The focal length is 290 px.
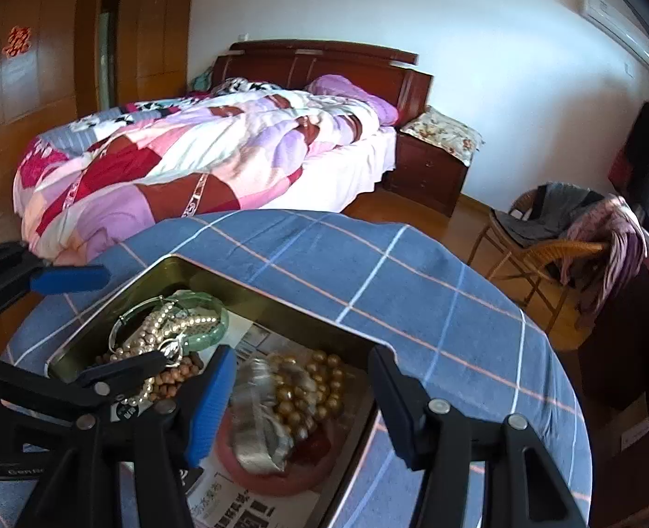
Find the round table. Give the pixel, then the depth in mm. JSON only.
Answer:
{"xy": [400, 287], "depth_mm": 283}

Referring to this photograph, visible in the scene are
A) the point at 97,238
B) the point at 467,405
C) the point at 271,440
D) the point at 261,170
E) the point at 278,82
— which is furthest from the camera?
the point at 278,82

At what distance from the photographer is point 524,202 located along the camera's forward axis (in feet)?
3.44

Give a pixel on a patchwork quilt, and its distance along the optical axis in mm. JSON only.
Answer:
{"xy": [196, 157], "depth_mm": 658}

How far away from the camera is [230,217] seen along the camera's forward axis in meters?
0.33

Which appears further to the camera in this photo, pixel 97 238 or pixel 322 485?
pixel 97 238

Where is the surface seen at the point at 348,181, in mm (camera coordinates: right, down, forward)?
(110, -372, 1247)

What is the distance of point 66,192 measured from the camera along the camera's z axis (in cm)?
50.9

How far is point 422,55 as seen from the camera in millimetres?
1614

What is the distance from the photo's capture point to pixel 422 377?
0.21 metres

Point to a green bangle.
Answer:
(205, 329)

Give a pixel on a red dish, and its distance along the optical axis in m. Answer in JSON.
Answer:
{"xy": [279, 478], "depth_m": 0.130}

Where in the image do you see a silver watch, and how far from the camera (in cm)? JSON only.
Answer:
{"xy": [261, 422], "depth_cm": 13.3}

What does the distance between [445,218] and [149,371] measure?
2003 millimetres

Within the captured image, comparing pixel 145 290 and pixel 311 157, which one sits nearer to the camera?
pixel 145 290

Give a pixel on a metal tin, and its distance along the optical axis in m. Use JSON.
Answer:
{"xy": [289, 308], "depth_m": 0.191}

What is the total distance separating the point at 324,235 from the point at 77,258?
0.52 meters

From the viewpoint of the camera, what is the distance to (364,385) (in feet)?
0.62

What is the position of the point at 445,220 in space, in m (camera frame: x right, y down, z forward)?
(0.837, -0.301, 1.824)

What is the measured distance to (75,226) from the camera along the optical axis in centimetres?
40.2

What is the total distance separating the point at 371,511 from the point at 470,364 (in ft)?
0.49

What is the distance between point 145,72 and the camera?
2056 millimetres

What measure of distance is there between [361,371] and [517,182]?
2282mm
